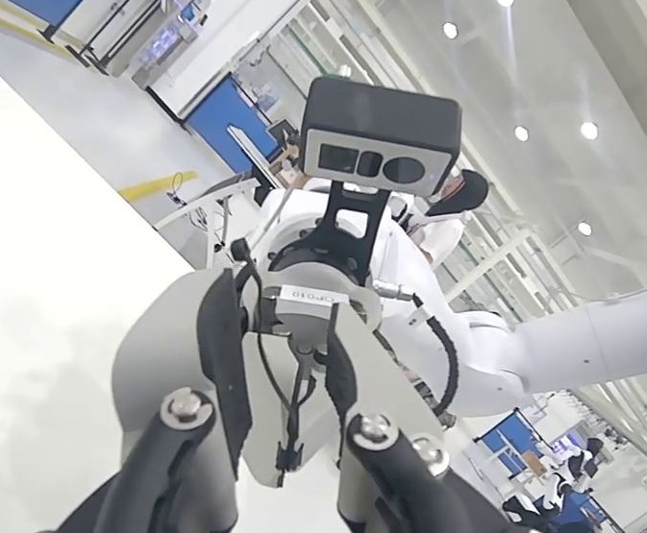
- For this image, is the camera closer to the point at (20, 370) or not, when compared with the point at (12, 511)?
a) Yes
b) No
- b
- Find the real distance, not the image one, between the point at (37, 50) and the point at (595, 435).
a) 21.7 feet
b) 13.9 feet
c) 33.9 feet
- a
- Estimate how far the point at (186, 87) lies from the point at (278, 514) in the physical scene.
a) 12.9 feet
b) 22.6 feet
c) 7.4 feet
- a
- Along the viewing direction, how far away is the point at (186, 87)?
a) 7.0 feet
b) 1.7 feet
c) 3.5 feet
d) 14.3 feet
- d
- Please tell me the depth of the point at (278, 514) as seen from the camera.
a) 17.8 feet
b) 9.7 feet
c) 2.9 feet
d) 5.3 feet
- d
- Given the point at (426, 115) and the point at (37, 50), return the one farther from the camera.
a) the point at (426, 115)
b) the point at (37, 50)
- b
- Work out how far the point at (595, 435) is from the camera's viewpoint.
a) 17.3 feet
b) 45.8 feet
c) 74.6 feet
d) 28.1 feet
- a
